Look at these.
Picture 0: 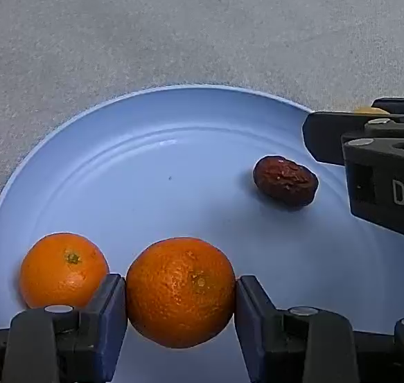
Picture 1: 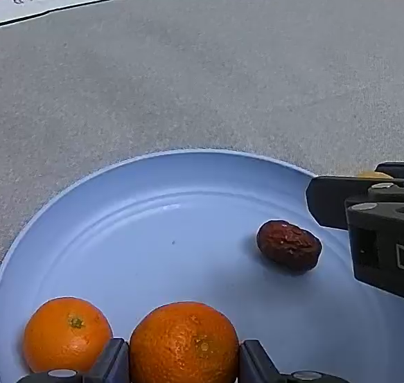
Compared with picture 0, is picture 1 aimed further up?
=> Yes
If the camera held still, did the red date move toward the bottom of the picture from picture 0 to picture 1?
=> Yes
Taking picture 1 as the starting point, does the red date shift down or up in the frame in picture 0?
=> Up
